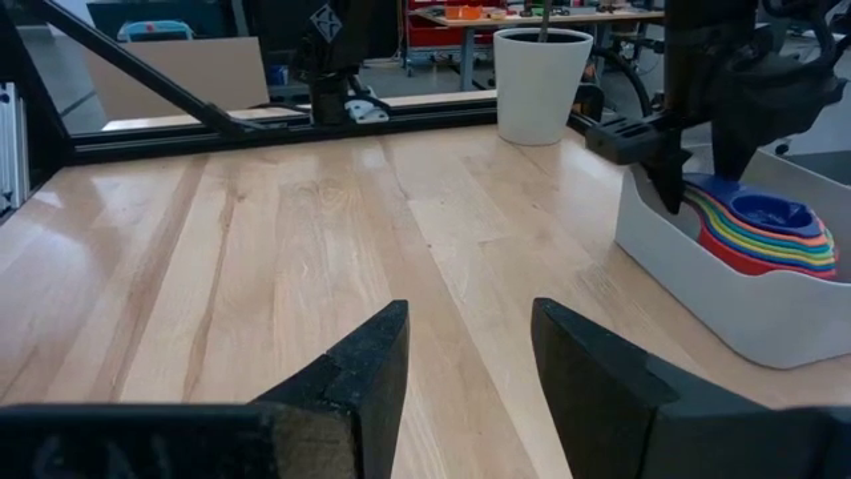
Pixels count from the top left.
- the measuring cups at (769, 229) sideways distance from gripper (centimetres; count right as positive): 22.8
- gripper advance to level with the measuring cups at (769, 229) (centimetres): 18.9
